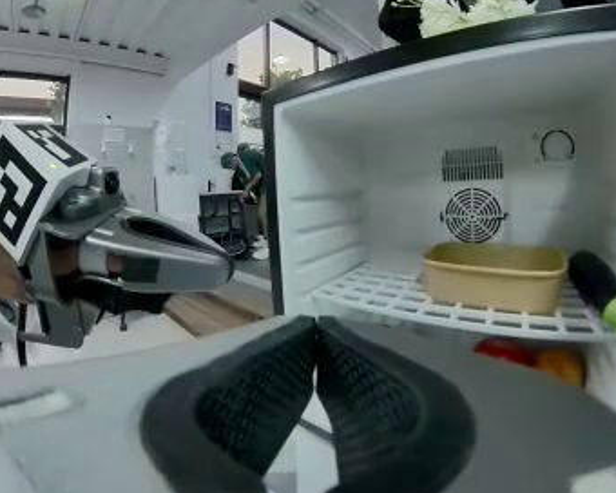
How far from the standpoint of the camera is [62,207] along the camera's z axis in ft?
0.485

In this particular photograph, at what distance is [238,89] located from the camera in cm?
369.6

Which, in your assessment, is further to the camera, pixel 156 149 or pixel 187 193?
pixel 187 193

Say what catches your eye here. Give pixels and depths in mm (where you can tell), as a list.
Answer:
- container (515, 272): 241 mm
- dark eggplant (600, 287)

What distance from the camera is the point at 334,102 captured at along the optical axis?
0.868ft

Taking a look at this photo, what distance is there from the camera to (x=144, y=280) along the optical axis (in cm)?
17.2

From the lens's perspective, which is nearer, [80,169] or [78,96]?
[80,169]

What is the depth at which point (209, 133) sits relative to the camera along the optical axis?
3.467 metres

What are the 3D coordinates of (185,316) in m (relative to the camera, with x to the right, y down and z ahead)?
(-0.987, 0.596, 2.188)

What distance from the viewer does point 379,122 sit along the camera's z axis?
33.6 centimetres

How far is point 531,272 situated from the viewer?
0.232 m

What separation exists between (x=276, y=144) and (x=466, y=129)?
0.278 meters

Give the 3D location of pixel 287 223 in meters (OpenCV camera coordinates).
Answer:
(-0.025, -0.027, 0.332)

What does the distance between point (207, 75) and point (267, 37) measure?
5.694ft

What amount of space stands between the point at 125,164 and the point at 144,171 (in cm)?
21.4

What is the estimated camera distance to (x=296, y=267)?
35.4cm

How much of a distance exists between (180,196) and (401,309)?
11.028ft

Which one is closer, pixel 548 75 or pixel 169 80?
pixel 548 75
